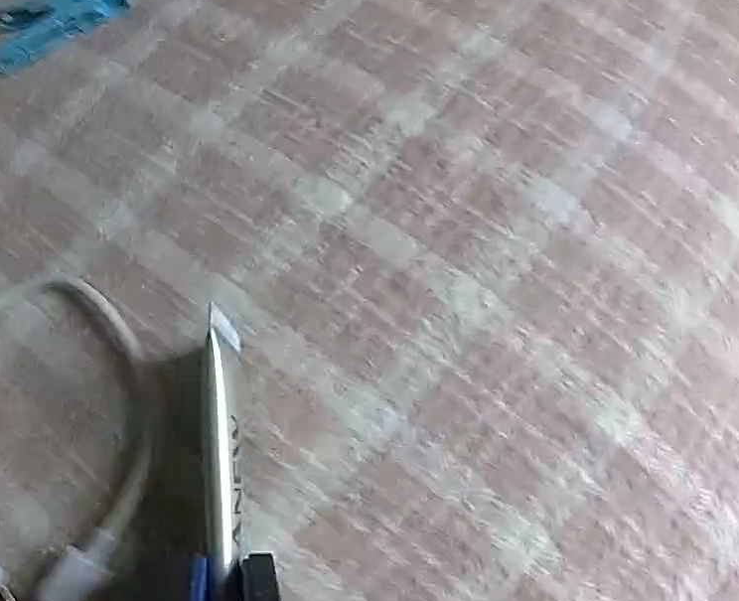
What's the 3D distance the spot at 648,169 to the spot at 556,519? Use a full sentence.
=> The spot at 648,169 and the spot at 556,519 sit about 12.3 cm from each other.
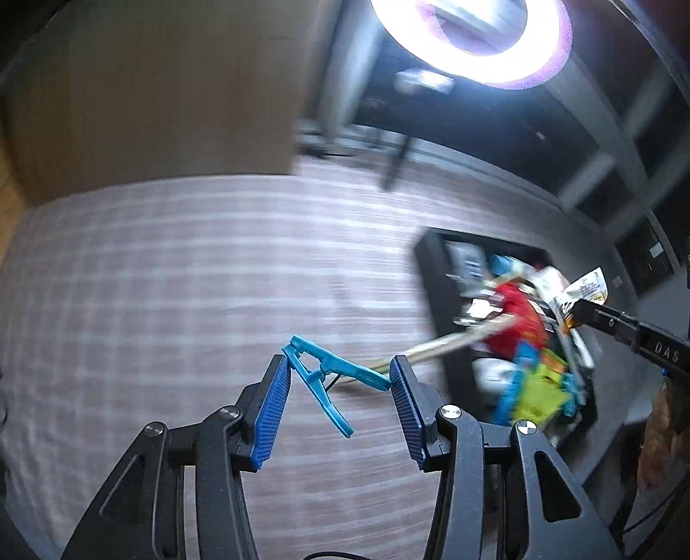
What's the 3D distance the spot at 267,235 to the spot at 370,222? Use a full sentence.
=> The spot at 267,235 and the spot at 370,222 sit about 13.5 cm from each other.
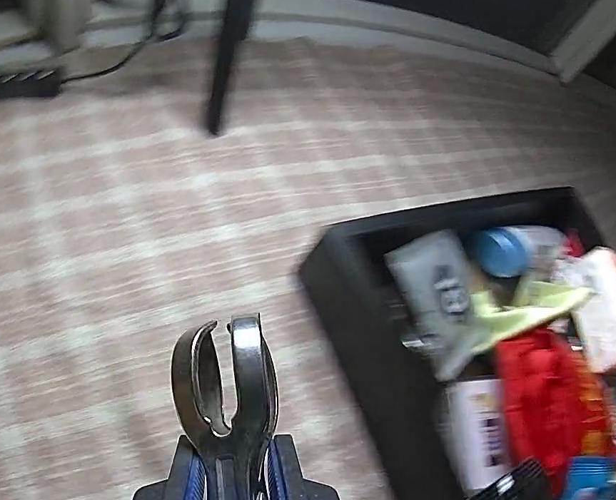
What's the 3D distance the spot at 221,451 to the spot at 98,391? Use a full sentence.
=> The spot at 221,451 and the spot at 98,391 sit about 9.3 cm from each other.
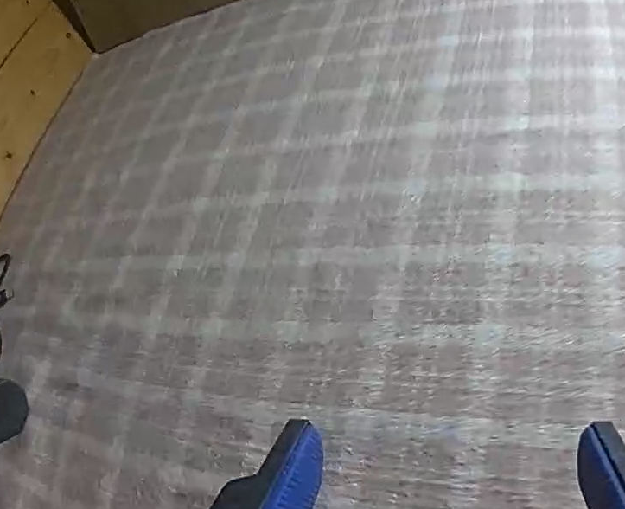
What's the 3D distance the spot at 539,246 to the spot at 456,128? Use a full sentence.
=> The spot at 539,246 and the spot at 456,128 sit about 8.7 cm from each other.
